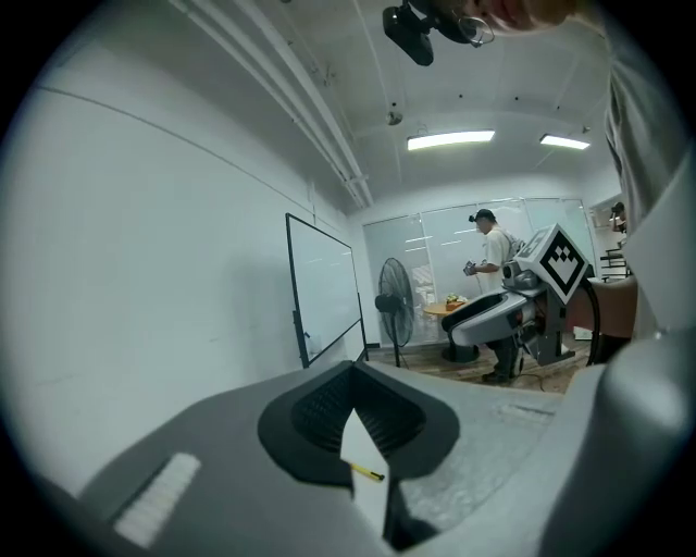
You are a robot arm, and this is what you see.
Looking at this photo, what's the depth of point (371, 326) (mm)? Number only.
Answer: 2809
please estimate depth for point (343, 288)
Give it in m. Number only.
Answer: 1.522
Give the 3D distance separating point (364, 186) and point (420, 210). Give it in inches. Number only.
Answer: 41.3
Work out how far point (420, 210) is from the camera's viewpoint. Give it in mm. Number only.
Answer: 2546
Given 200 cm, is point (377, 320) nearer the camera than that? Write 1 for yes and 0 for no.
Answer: 0
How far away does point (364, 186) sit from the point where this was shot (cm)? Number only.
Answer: 222.9
